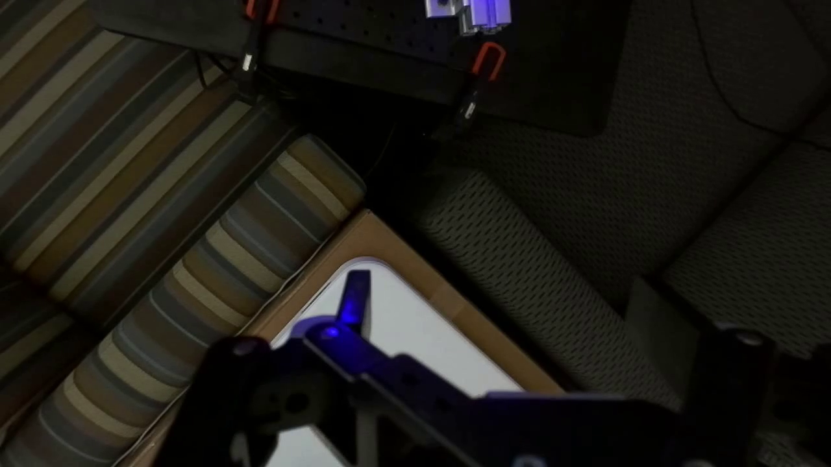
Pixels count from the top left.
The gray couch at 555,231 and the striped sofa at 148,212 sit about 738 millimetres from each other.
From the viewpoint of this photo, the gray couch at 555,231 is 948 millimetres away.
